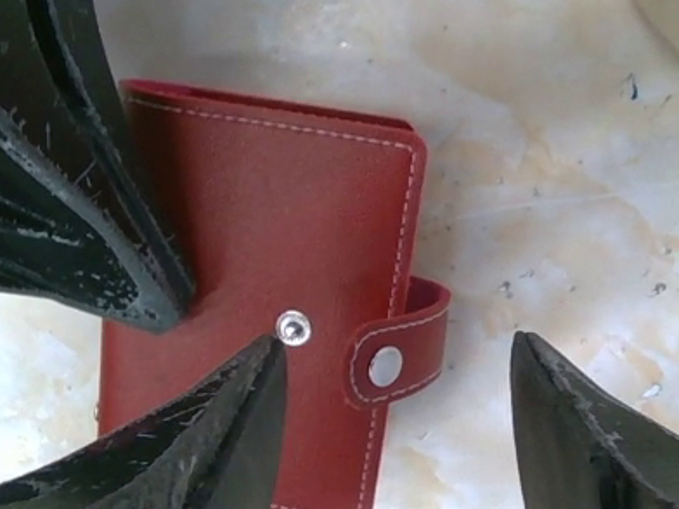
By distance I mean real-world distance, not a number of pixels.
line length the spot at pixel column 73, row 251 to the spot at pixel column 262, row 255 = 41 mm
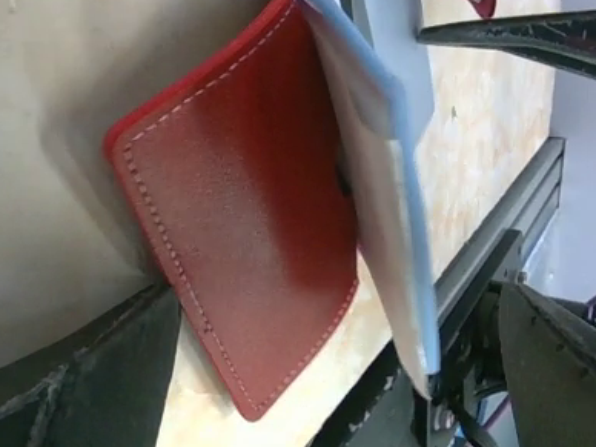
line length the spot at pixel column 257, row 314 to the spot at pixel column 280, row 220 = 26 mm
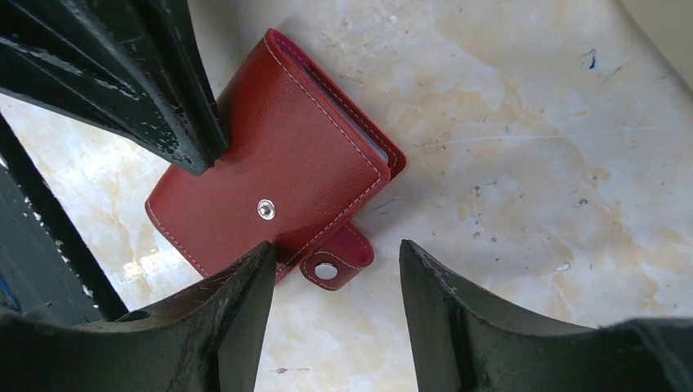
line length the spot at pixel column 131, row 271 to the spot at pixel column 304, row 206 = 140 mm
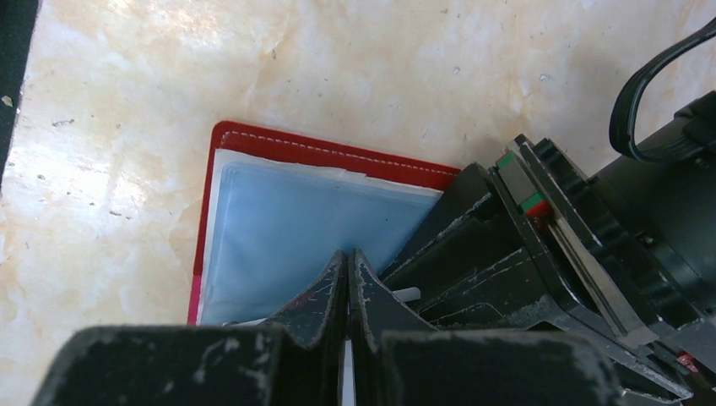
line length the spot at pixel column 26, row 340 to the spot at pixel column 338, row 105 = 139 mm
